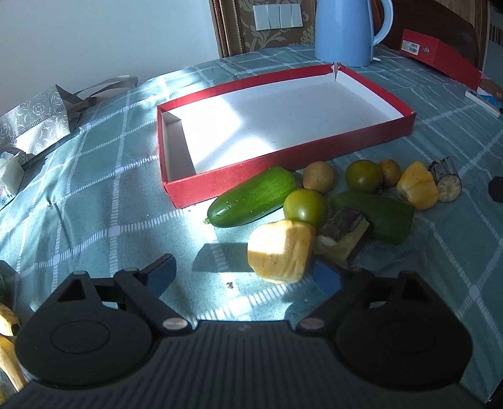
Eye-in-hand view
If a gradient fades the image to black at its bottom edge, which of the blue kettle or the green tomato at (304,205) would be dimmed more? The green tomato
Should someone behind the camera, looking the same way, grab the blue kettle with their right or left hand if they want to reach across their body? Left
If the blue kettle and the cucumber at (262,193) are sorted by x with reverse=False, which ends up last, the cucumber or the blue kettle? The blue kettle
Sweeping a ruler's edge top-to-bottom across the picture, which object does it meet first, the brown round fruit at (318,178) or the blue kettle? The blue kettle
